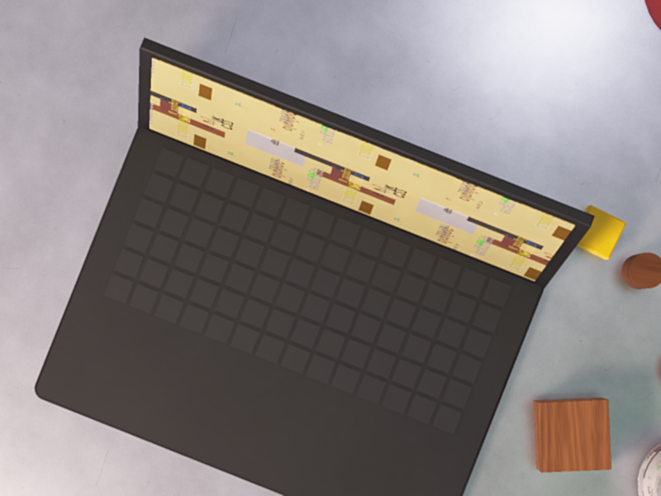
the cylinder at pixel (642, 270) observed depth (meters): 1.82
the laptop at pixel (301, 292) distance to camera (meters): 1.86
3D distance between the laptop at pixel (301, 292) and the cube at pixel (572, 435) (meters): 0.21
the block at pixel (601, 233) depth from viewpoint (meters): 1.84
